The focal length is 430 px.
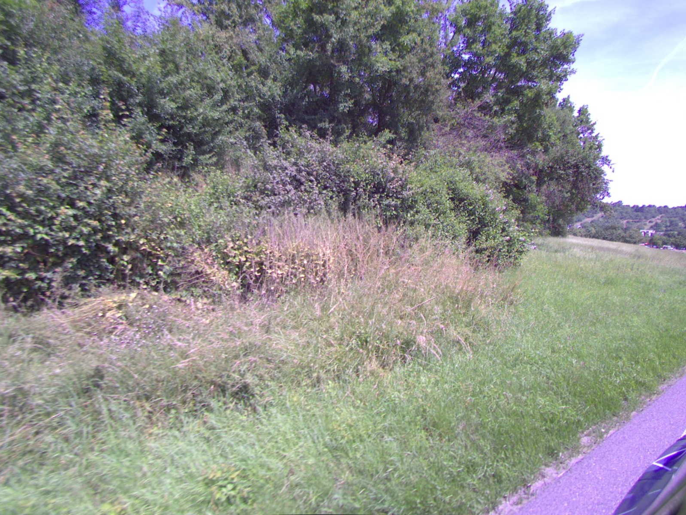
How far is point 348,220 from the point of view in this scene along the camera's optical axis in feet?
26.6

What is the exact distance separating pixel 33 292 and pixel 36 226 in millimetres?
804

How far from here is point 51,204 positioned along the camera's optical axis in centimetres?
481

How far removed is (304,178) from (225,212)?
1.76m

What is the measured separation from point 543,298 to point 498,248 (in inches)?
87.7

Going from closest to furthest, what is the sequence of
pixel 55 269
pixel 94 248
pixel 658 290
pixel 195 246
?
pixel 55 269, pixel 94 248, pixel 195 246, pixel 658 290

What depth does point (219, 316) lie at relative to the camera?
6.24 m

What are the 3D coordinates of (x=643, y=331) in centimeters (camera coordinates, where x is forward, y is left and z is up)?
(734, -500, -119)

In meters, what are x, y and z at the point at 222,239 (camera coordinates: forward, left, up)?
(6.41, 1.83, 0.27)

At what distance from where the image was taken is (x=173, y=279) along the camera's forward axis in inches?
219

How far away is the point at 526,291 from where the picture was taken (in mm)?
9078

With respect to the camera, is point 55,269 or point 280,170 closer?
point 55,269

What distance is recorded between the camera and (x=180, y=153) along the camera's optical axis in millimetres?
11083

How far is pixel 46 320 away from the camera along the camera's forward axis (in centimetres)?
347

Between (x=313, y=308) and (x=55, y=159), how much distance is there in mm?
3766

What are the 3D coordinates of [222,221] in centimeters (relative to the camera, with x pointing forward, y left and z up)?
(683, 196, 56)

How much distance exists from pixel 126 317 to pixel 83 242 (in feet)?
3.72

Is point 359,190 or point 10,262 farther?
point 359,190

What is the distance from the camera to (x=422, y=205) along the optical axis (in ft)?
31.8

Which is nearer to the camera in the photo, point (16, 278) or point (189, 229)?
point (16, 278)

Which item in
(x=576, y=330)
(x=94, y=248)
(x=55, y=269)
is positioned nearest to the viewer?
(x=55, y=269)

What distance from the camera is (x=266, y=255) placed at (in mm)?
6929

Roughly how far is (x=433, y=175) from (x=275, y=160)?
4.82 m
